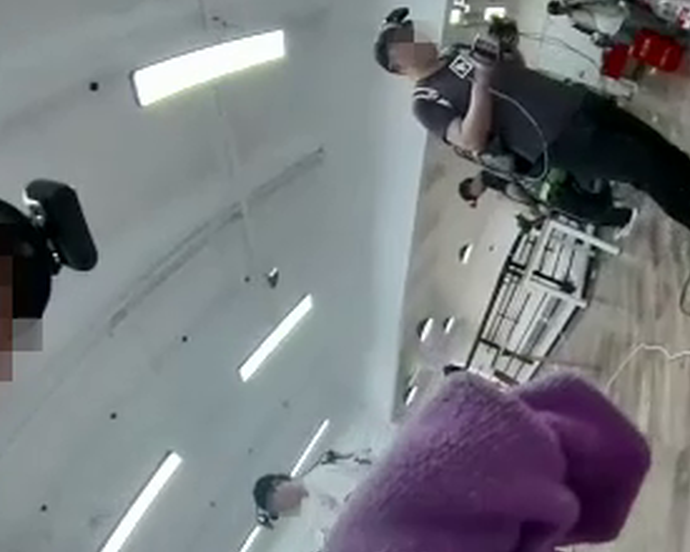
Compare the depth of the purple cloth seen at (447, 503) and the spot at pixel (673, 410). Which is farther? I'd go with the spot at pixel (673, 410).
Find which of the spot at pixel (615, 488) and the spot at pixel (299, 129) lies farther from the camera. The spot at pixel (299, 129) sits farther back.
is the camera less than 2 m away from the spot at pixel (518, 119) yes
How far from the camera would you say the spot at pixel (81, 435) is? 2.98 m.
Estimate how far the spot at pixel (673, 410) lies from the purple cloth seen at (447, 503) in the physical scene. It comes to 1.67 m.
What distance is the spot at pixel (156, 365) from the camera at? Somewhere near 3.67 m.
What's the distance between the spot at pixel (518, 119) and the spot at pixel (615, 488)? The distance is about 1.58 m.
